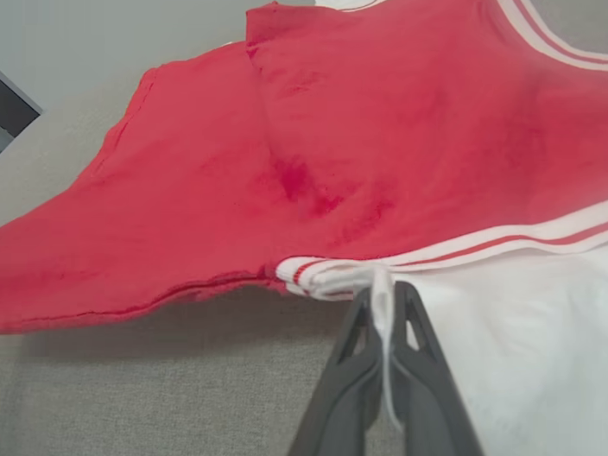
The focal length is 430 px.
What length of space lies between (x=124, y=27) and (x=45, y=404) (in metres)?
0.812

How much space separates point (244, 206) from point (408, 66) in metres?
0.132

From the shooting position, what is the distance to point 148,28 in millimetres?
889

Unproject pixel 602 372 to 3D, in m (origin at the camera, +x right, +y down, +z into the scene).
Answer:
(0.095, 0.046, 0.119)

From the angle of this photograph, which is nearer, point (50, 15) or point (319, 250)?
point (319, 250)

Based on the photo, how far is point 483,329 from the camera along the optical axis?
0.135 meters

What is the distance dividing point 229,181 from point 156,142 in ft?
0.346

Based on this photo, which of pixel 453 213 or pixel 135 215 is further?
pixel 135 215

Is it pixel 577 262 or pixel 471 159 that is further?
pixel 471 159

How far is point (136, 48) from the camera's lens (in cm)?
93.1

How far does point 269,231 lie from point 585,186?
0.507 ft

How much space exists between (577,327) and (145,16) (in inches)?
36.75

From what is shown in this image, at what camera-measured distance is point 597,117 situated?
177 mm

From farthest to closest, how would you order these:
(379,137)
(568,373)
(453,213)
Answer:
(379,137) → (453,213) → (568,373)

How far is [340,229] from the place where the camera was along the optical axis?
202 millimetres

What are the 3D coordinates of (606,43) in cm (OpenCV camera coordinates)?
(16.3, -10.2, 21.2)

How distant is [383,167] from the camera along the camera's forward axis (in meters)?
0.214

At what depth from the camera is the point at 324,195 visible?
0.221 metres

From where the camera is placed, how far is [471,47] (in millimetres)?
235

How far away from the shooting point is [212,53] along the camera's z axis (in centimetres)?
44.4

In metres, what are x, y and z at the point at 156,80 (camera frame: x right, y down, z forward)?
(-0.143, -0.145, 0.463)

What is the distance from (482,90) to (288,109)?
12.1 cm

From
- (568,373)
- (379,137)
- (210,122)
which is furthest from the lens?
(210,122)
